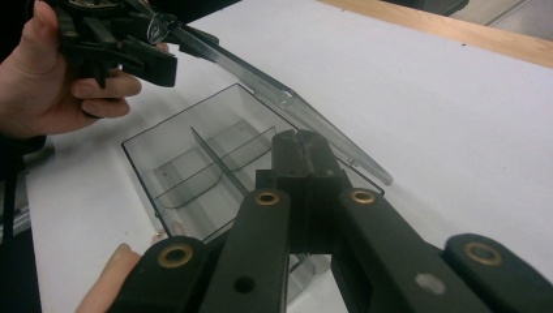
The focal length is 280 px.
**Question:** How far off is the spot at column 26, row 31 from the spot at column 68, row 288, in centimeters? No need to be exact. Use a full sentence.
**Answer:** The segment joining the spot at column 68, row 288 and the spot at column 26, row 31 has a length of 19 centimeters.

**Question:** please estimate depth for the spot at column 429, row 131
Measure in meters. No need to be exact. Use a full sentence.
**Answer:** From the viewpoint of this photo, the spot at column 429, row 131 is 0.26 meters away.

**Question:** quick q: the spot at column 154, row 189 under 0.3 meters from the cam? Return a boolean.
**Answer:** true

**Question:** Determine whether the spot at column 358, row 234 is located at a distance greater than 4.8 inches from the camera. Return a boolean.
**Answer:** false

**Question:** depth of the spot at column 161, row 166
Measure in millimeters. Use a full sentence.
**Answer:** Seen from the camera, the spot at column 161, row 166 lies at a depth of 278 millimeters.

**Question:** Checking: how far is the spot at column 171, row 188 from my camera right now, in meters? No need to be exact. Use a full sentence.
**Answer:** The distance between the lens and the spot at column 171, row 188 is 0.26 meters.

